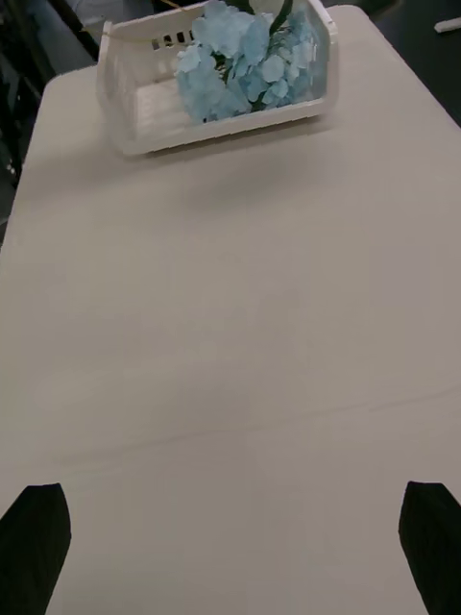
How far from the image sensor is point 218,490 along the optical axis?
13.80 inches

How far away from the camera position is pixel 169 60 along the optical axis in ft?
2.43

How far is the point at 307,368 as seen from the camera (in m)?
0.40

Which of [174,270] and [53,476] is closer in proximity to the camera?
[53,476]

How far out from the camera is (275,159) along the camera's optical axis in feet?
1.95

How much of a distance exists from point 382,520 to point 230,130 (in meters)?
0.57

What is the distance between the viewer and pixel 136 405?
1.343ft

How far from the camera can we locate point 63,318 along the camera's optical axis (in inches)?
19.33

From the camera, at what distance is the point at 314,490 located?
0.34 meters

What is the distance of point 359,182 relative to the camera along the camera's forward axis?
1.764 feet

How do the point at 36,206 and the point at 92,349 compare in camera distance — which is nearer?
the point at 92,349

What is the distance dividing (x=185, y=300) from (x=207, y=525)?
24.9cm

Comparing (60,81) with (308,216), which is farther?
(60,81)

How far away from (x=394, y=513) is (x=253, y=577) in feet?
0.43

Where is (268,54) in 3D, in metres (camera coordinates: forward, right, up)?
(0.582, 0.067, 0.396)

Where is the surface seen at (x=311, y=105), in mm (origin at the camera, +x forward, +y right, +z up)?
(592, 136, 322)

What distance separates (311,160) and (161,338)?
14.16 inches

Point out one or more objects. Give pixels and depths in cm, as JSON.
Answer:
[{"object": "pale blue heads", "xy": [244, 58], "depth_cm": 56.8}]
